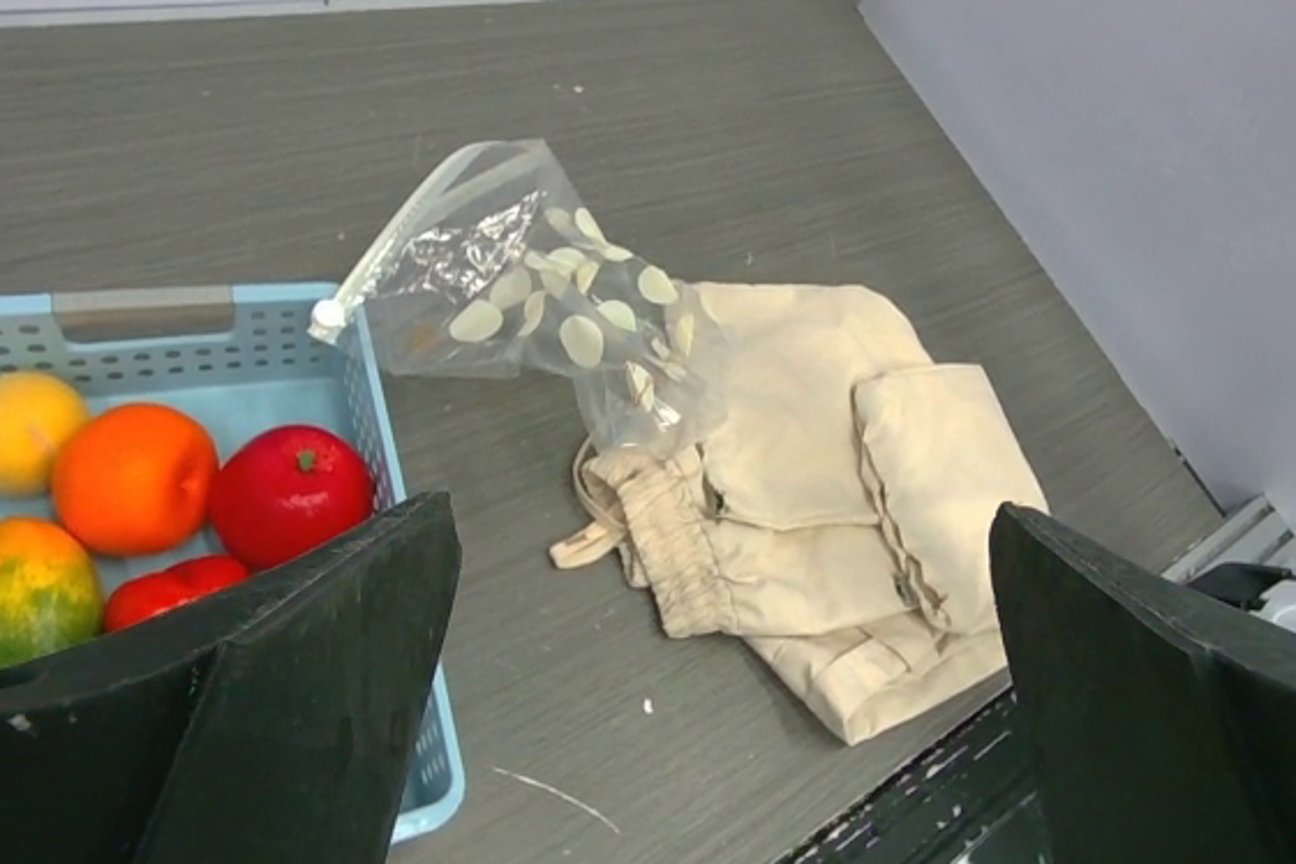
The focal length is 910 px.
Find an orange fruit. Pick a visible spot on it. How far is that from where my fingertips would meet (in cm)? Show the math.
Where the fingertips would meet: pixel (722, 514), depth ≈ 14.9 cm
Orange fruit: pixel (130, 477), depth ≈ 43.3 cm
Forward = object depth - fingertip depth = 43.3 - 14.9 = 28.4 cm
Right of the fingertips ≈ -29.0 cm
Down from the fingertips ≈ 1.5 cm
Straight-line distance = sqrt(forward^2 + right^2 + down^2) = sqrt(28.4^2 + (-29.0)^2 + 1.5^2) = 40.6 cm
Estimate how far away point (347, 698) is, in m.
0.105
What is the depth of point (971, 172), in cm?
95.5
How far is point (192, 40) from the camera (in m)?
0.648
